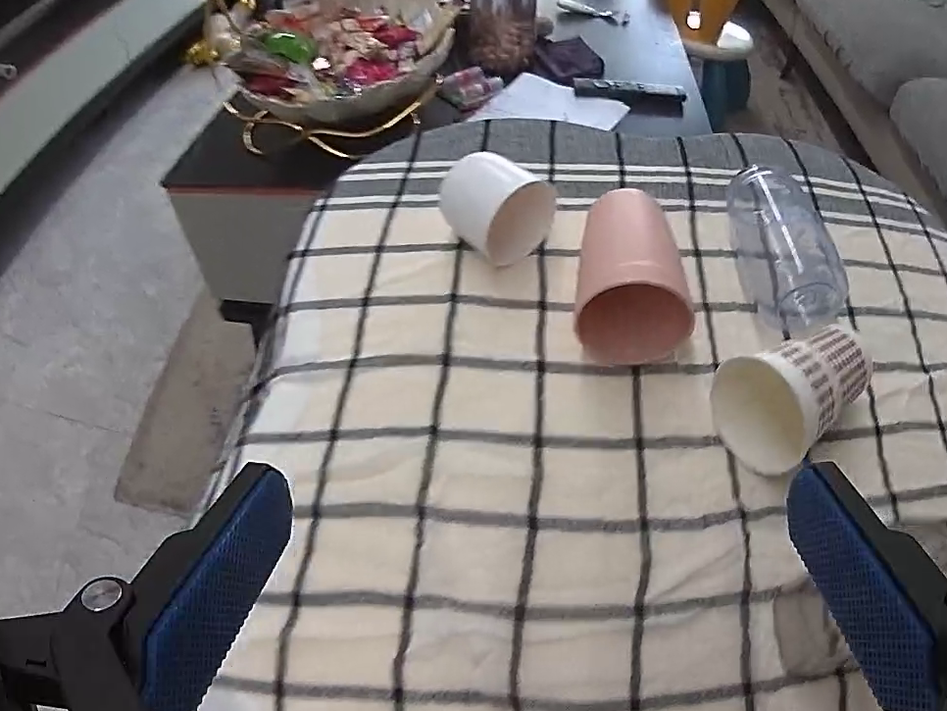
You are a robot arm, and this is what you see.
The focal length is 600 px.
Estimate the actual length of the pink cup at pixel 632,279. I need it in inches. Just the number. Answer: 4.8
Estimate the pink cup at pixel 632,279's real width, not how big it looks in the image. I need it in inches. Just the number. Answer: 2.6
how far the pink cup at pixel 632,279 from the coffee table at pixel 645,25
I need it in inches. Just the number. Answer: 33.7
When you look at this photo, can you tell me which of the two, the patterned paper cup at pixel 787,397 or the white cup at pixel 498,208, is positioned farther away from the camera that took it? Answer: white cup
Straight-line distance, the patterned paper cup at pixel 787,397 to the white cup at pixel 498,208? I need it in inches. Just the number. Answer: 8.6
Next: the checked tablecloth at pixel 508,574 or the pink cup at pixel 632,279, which is closer to the camera? Answer: checked tablecloth
Set the gripper width for the white cup at pixel 498,208: how wide is it? I need it in inches. Just the number. Answer: 3.5
